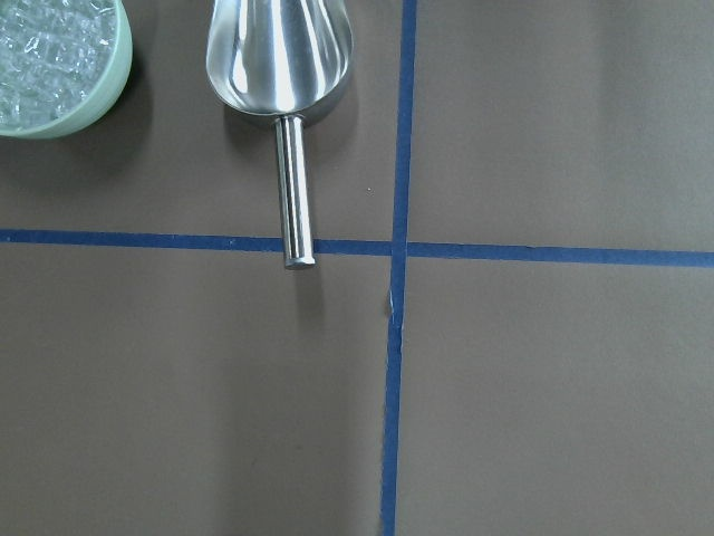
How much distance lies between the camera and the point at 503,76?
1.178 feet

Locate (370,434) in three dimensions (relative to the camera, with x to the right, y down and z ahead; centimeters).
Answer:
(0.8, 11.4, 34.9)

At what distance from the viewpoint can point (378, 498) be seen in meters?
0.345

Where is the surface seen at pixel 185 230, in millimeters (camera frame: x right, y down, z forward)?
(-124, -26, 370)

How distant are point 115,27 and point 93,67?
0.124ft

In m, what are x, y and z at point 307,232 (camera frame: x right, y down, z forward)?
(-0.030, -0.020, 0.307)

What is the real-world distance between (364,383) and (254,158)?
0.579ft

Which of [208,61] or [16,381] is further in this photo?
[16,381]

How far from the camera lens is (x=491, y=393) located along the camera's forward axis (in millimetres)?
344

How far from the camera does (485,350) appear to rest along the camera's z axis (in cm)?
34.7

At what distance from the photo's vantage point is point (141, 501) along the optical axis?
1.175 feet

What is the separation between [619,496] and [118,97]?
443 millimetres

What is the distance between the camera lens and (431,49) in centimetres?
36.4

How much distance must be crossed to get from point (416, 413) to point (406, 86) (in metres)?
0.226

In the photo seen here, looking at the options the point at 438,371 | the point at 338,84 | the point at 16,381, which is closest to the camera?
the point at 338,84

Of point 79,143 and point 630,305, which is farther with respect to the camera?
point 79,143

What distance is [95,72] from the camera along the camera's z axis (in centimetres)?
34.4

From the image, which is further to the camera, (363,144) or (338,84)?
(363,144)

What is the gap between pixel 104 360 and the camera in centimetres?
36.8

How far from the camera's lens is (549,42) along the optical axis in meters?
0.358

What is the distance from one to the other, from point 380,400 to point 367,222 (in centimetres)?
12.2

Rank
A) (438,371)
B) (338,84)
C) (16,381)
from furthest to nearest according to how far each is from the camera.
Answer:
(16,381), (438,371), (338,84)

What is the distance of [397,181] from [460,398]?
154 millimetres
